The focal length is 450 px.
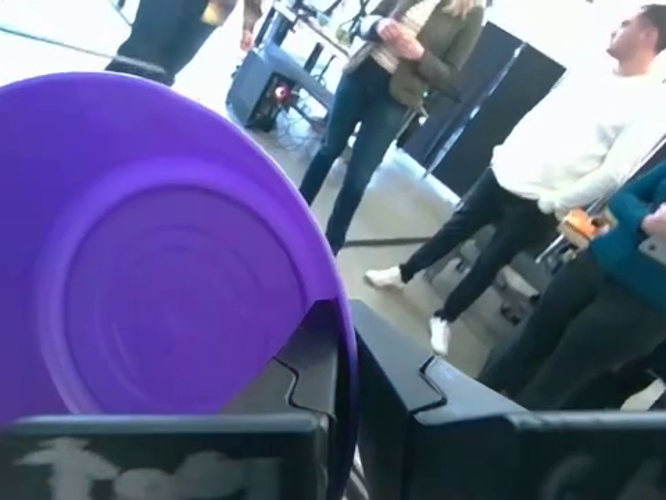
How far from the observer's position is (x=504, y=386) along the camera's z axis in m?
2.01

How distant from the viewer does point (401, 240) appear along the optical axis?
3.47 meters

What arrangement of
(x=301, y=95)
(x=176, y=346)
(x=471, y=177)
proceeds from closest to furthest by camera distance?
1. (x=176, y=346)
2. (x=301, y=95)
3. (x=471, y=177)

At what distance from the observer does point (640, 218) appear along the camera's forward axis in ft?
5.00

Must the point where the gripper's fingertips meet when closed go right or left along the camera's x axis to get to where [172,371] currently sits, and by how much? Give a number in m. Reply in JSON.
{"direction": "left", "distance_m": 0.053}

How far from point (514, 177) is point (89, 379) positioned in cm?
220.6

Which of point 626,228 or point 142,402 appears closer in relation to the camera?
point 142,402

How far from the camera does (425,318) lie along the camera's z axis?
2692 mm

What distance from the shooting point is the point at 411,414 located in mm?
62

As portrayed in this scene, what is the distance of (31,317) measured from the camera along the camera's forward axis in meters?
0.13

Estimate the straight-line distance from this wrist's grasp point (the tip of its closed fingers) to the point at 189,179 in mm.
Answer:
59

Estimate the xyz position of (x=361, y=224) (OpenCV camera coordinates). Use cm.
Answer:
(19.9, -18.7, 328.1)

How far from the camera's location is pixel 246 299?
0.432 ft

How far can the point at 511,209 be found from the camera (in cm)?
225.8

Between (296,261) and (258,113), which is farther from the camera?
(258,113)

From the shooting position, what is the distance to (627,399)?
212.5cm

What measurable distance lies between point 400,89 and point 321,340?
2.13 m

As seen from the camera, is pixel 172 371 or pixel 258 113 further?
pixel 258 113

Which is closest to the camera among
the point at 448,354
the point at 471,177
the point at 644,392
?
the point at 644,392

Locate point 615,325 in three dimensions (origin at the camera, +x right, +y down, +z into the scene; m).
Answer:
(0.976, 0.262, 1.611)

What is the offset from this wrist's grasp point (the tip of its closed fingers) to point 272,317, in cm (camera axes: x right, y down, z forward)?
(-2.2, 0.2, 2.1)

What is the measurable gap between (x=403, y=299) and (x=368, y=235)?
62.8 cm

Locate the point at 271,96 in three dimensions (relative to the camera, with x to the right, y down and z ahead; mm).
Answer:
(-488, -1201, 3494)

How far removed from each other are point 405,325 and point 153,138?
2474 mm

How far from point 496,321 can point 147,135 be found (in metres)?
3.27

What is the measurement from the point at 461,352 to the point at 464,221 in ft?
2.42

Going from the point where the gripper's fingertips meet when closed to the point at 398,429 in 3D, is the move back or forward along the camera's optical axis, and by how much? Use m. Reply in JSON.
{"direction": "back", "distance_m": 0.043}
